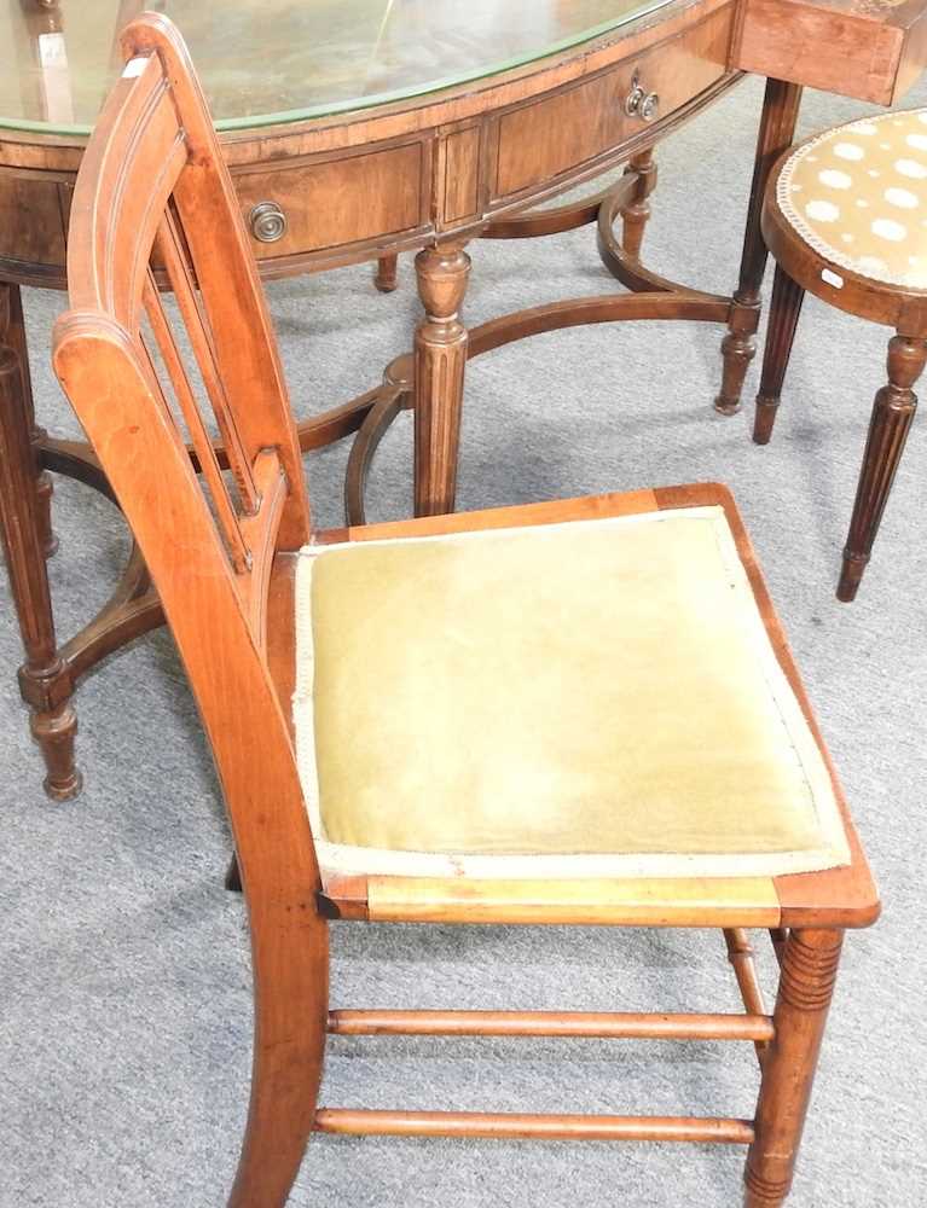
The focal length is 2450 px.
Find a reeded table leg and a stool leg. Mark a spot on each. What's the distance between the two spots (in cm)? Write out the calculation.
Reeded table leg: at (753, 242), depth ≈ 295.4 cm
Stool leg: at (776, 352), depth ≈ 300.8 cm
Offset across the image ≈ 13.2 cm
Depth offset = 300.8 − 295.4 = 5.4 cm
Total distance = √(offset across the image² + depth offset²) = √(13.2² + 5.4²) = 14.3 cm
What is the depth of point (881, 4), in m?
2.523
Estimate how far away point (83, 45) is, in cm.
212.8
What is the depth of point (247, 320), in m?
1.940
